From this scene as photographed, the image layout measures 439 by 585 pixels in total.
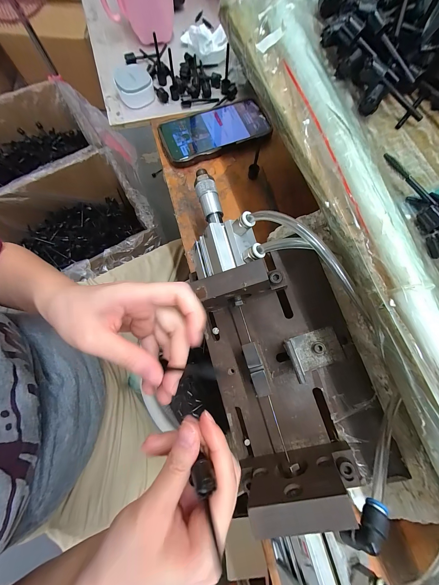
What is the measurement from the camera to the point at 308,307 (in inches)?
9.53

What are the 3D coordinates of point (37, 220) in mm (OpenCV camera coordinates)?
(-575, -227, 714)

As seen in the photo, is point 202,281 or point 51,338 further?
point 51,338

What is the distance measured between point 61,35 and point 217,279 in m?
1.495

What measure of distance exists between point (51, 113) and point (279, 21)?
36.32 inches

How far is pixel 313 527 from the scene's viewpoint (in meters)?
0.152

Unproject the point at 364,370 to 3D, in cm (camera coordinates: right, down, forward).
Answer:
(13.9, 7.5, 21.8)

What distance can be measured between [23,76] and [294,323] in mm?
1776

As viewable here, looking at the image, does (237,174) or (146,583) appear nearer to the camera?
(146,583)

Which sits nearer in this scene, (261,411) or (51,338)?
(261,411)

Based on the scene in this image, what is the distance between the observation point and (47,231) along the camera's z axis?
2.294 ft

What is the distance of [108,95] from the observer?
372 millimetres

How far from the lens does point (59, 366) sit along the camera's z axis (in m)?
0.309

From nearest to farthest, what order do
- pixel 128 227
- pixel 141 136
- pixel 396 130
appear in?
pixel 396 130
pixel 128 227
pixel 141 136

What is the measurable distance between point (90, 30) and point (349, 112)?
1.742 feet

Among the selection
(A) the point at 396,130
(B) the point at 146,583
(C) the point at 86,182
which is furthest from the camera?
(C) the point at 86,182

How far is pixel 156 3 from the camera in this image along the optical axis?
0.384m

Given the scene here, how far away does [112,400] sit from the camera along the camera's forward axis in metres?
0.379

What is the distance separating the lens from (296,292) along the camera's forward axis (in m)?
0.249

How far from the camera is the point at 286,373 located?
23.5 centimetres

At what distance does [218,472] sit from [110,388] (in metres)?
0.293

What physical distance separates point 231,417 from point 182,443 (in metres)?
0.103

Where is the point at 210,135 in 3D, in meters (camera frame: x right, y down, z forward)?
(-0.013, -0.234, 0.338)
